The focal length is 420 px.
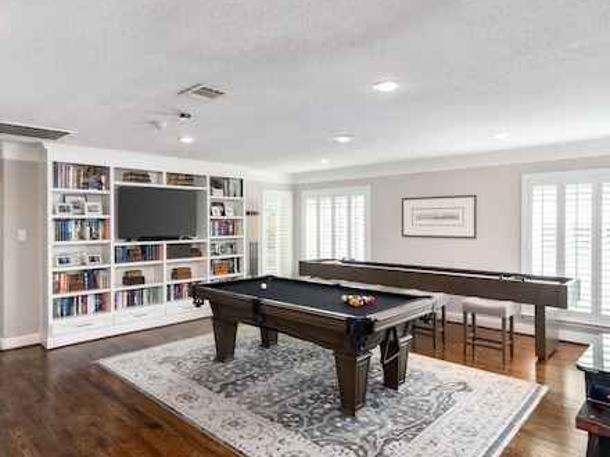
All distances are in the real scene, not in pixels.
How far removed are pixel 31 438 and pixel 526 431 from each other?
3.41 meters

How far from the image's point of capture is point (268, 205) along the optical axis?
7767 millimetres

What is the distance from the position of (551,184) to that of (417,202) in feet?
5.71

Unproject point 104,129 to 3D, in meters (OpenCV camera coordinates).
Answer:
(-1.99, -0.98, 4.06)

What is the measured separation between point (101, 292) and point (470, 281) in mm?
4479

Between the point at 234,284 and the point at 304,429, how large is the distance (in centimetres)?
207

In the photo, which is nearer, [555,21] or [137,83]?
[555,21]

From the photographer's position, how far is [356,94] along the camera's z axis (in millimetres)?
3138

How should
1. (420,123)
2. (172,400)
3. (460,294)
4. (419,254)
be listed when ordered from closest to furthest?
1. (172,400)
2. (420,123)
3. (460,294)
4. (419,254)

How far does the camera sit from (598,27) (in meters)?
2.13

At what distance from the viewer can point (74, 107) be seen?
3.28 m

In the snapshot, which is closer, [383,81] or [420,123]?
[383,81]

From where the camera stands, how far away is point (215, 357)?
14.4ft

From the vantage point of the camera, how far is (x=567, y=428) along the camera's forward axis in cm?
311

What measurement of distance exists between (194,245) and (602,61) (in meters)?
5.38

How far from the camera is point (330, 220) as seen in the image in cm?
769

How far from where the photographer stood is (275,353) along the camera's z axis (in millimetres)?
4586

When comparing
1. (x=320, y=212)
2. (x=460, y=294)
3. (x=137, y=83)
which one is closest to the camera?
(x=137, y=83)

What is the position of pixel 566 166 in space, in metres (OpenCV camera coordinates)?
(3.11, -0.74, 5.28)

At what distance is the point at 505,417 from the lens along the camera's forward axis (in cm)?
324

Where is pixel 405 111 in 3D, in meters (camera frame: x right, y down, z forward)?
(0.84, -0.99, 3.63)

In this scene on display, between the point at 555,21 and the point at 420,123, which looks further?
the point at 420,123

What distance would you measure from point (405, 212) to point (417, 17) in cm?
488
